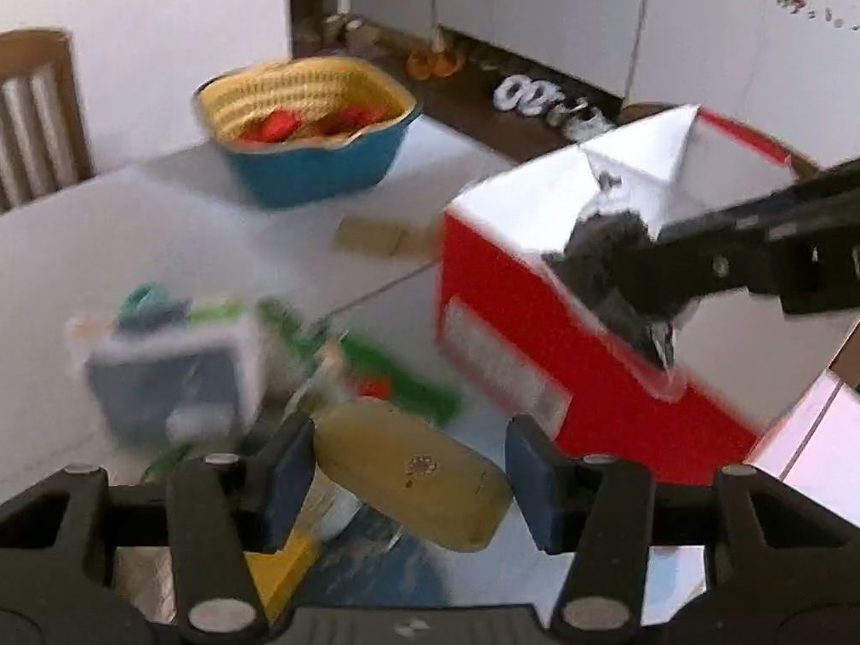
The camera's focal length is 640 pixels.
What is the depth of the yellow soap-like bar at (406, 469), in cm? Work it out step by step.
Physical span ≈ 2.3 cm
Endpoints: (382, 512), (432, 427)
Span in pixels = √((432 − 382)² + (512 − 427)²) = 99 px
Distance = focal length × physical span / span in pixels = 640 × 2.3 / 99 = 14.9 cm
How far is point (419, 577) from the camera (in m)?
0.298
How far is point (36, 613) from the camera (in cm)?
5.3
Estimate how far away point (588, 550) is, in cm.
7.3
